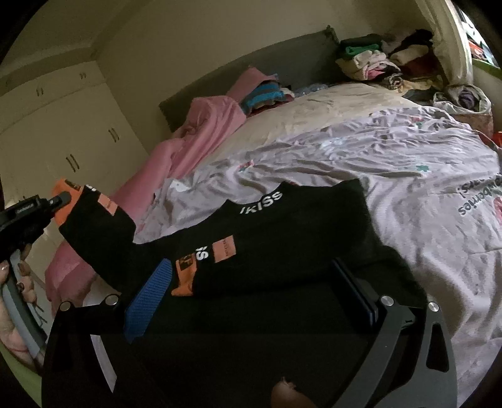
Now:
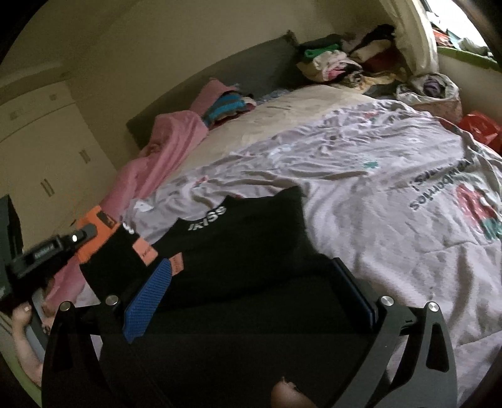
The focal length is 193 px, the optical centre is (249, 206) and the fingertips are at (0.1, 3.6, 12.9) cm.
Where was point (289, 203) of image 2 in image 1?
[352, 195]
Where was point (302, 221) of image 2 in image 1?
[367, 213]
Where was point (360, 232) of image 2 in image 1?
[419, 229]
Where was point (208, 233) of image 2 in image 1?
[260, 219]
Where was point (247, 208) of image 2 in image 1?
[306, 196]
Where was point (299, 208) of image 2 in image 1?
[363, 201]
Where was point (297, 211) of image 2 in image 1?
[363, 204]
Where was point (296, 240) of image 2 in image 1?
[363, 231]
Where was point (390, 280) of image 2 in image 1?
[448, 274]
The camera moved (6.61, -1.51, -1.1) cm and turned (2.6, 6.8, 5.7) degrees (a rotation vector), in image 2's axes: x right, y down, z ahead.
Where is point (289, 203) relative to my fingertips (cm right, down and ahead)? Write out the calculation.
Same point in image 1: (352, 195)
Lens distortion: too large to triangulate
Estimated depth ≈ 31.0 cm
Right of the camera = (x - centre x) × depth / focal length = (289 - 249) × 31.0 / 193 = 6.4 cm
Down from the camera = (y - centre y) × depth / focal length = (203 - 206) × 31.0 / 193 = -0.5 cm
Offset = (right, down, depth) - fingertips = (6.4, -0.5, 31.0) - (0.1, 3.6, 12.9) = (6.3, -4.1, 18.1) cm
Between the fingers? no
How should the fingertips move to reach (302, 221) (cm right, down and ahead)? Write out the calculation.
Same point in image 1: (367, 213)
Lens distortion: too large to triangulate
Estimated depth ≈ 27.0 cm
Right of the camera ≈ 7.6 cm
Down from the camera ≈ 2.2 cm
Offset = (right, down, depth) - fingertips = (7.6, 2.2, 27.0) - (0.1, 3.6, 12.9) = (7.5, -1.4, 14.1) cm
Between the fingers? no
